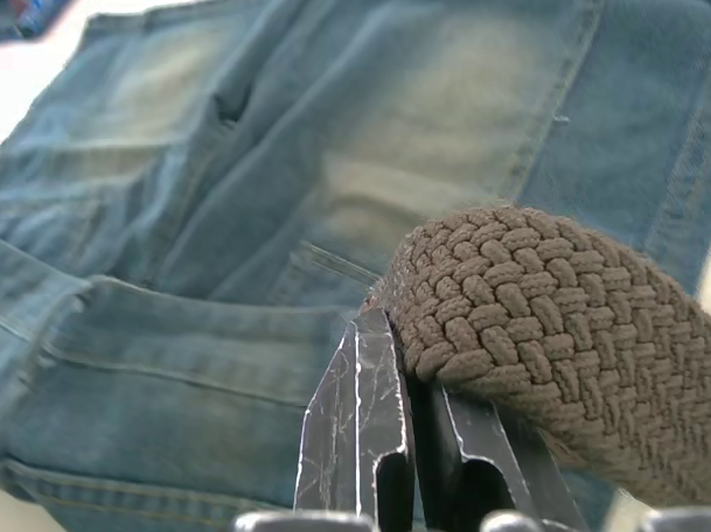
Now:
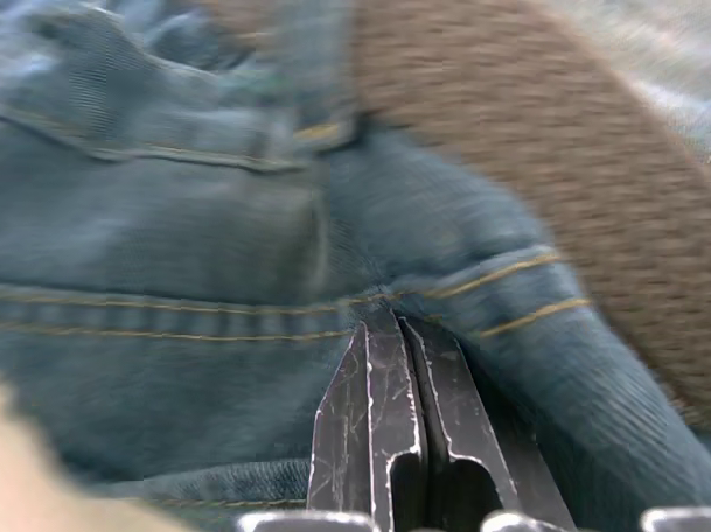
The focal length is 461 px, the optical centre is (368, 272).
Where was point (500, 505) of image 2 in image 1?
on the gripper
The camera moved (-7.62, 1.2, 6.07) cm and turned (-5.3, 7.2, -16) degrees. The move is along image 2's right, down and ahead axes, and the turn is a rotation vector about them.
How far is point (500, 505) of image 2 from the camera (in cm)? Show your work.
Match in image 1: it moves with the camera, so can't triangulate
Depth by eye ≈ 5.4 cm
